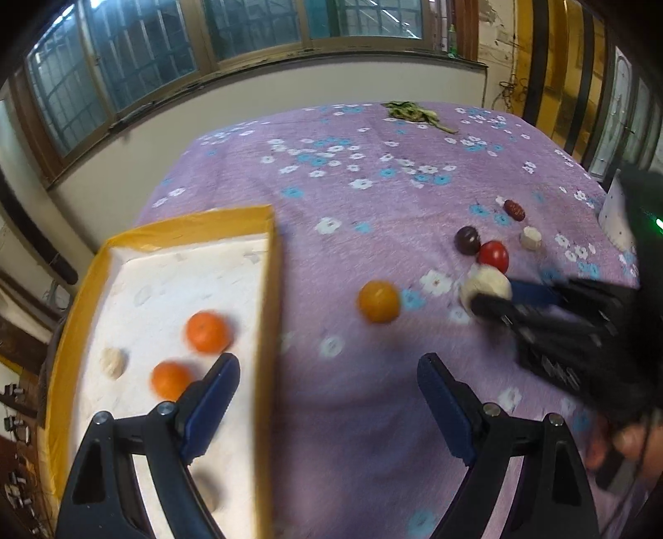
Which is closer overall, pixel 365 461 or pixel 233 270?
pixel 365 461

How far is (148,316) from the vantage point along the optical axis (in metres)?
0.206

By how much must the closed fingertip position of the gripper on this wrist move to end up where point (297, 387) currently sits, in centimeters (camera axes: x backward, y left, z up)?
(-3.6, 2.1, -3.6)

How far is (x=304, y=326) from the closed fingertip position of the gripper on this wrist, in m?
0.065

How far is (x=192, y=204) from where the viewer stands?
0.312 m

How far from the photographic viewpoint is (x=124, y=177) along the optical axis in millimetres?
1015

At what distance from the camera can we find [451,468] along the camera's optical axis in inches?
4.70

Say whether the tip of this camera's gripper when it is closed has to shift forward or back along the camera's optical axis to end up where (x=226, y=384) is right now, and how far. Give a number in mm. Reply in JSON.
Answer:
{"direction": "back", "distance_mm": 35}

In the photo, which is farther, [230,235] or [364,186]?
[364,186]

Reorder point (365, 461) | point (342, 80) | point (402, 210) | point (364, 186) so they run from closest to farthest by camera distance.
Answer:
1. point (365, 461)
2. point (402, 210)
3. point (364, 186)
4. point (342, 80)

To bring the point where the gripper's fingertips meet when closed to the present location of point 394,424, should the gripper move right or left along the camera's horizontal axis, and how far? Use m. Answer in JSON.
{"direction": "right", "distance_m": 0.044}

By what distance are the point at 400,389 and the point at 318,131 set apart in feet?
1.399

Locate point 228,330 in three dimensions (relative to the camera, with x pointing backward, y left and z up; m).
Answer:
(-0.180, 0.075, -0.034)

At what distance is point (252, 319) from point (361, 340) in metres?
0.088

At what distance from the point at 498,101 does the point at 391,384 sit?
1615mm

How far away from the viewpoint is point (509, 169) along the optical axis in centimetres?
29.4

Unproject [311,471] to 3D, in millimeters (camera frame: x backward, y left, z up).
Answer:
(-132, 10, -119)

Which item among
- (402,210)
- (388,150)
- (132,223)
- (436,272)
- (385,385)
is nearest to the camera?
(385,385)

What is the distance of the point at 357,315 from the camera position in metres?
0.193

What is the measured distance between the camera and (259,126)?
0.437 m

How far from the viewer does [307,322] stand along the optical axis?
0.195m

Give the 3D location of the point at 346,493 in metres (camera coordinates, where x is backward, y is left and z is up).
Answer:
(-0.121, -0.012, -0.131)

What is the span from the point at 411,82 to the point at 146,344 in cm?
136.0

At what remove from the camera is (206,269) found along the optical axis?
0.233 meters

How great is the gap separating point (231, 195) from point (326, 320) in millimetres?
225

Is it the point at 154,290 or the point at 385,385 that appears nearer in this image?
the point at 385,385

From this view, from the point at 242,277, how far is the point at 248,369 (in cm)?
8.7
